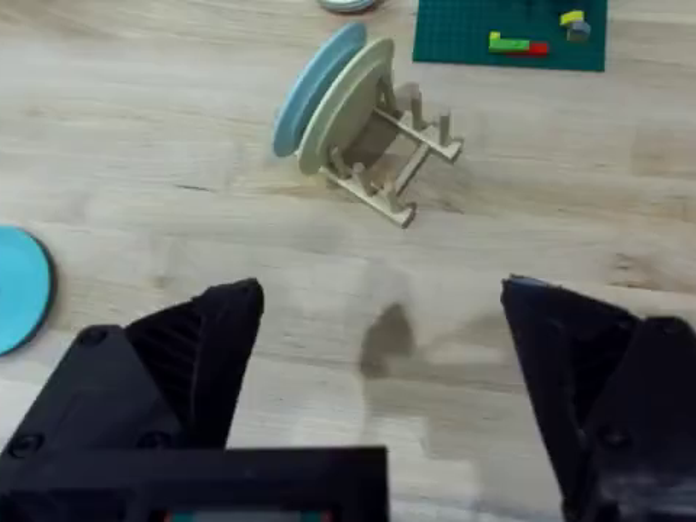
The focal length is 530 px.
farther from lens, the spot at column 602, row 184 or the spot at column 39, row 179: spot at column 39, row 179
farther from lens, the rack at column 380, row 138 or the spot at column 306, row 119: rack at column 380, row 138
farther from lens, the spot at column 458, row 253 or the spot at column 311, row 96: spot at column 458, row 253
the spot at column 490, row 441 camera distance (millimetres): 397
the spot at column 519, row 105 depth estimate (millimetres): 436
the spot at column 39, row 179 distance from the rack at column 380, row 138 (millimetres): 311
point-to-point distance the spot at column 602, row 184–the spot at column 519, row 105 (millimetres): 95
